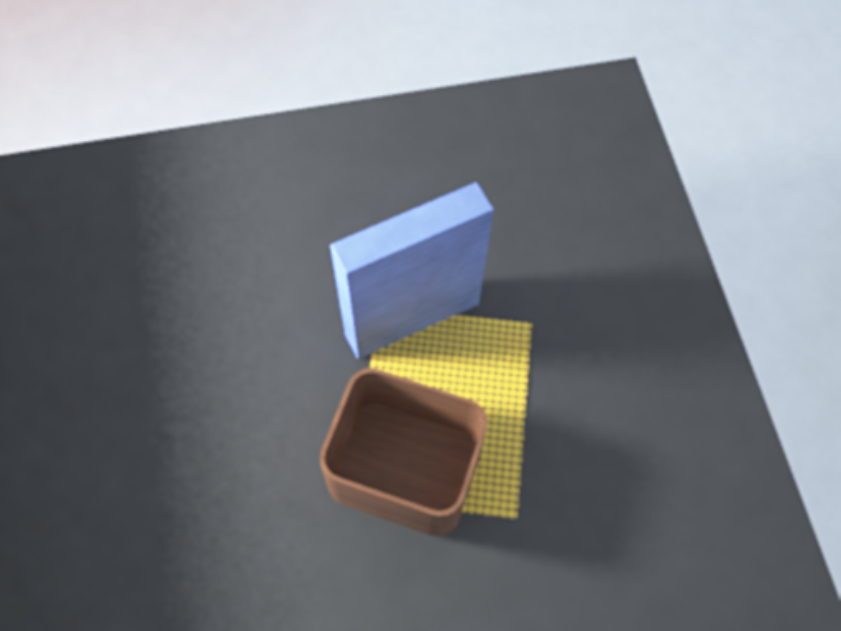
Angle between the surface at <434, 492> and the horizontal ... 0 degrees
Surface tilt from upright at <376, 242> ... 90 degrees
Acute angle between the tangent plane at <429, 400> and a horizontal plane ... 90 degrees
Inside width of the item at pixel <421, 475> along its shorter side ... 13.6 cm
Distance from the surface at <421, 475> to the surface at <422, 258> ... 28.9 cm
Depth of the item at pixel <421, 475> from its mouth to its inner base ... 11.5 cm
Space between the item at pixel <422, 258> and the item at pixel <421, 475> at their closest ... 6.3 cm
